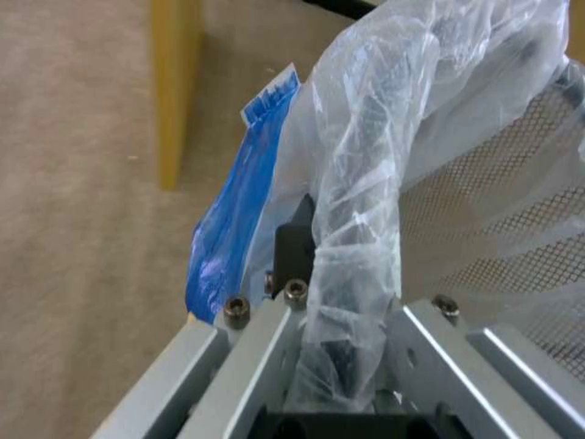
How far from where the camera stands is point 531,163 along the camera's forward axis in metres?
0.18

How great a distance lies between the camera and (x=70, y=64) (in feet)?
1.85

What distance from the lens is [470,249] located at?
217 millimetres

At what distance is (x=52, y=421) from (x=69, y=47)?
508 mm

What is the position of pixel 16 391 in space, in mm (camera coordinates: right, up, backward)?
(-331, -157, -358)

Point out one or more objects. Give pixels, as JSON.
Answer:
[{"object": "mesh wall", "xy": [487, 201]}]

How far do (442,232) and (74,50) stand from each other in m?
0.70

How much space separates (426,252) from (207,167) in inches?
17.71

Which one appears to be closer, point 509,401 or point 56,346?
point 509,401

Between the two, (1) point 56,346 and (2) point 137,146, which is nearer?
(1) point 56,346

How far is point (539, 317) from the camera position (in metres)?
0.20

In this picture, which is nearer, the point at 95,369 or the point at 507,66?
the point at 507,66

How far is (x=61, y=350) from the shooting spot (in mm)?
387

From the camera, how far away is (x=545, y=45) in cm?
13.6

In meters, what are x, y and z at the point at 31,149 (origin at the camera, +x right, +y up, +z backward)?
(-0.416, 0.083, -0.475)

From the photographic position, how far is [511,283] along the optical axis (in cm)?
20.6

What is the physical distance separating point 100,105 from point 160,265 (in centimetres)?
26.9

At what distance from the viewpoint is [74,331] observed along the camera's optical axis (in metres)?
0.40
